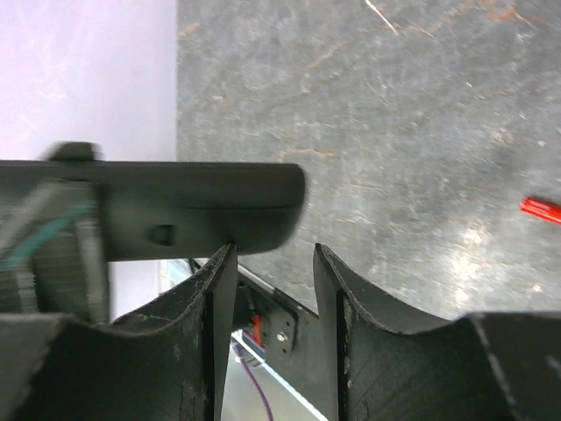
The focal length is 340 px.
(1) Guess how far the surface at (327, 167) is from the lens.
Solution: Around 35.1 cm.
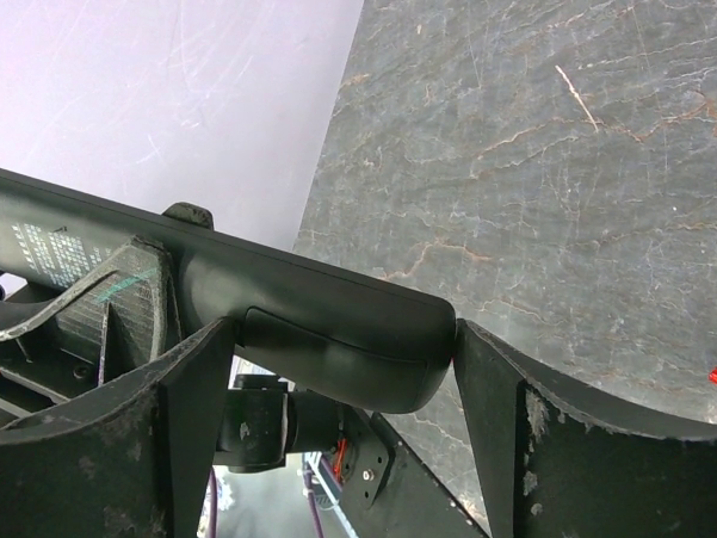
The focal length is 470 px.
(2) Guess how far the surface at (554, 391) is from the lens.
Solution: Around 8.9 cm.
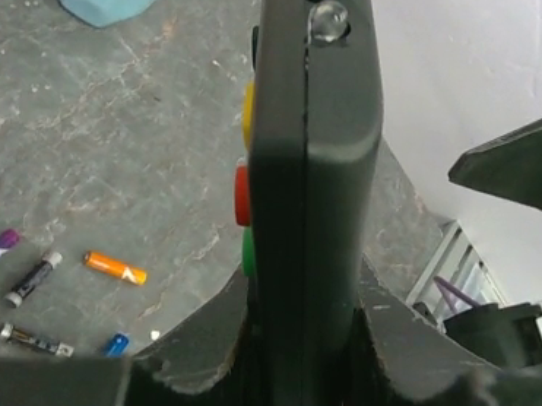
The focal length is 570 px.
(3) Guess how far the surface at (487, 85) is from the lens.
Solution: Around 70.3 cm.
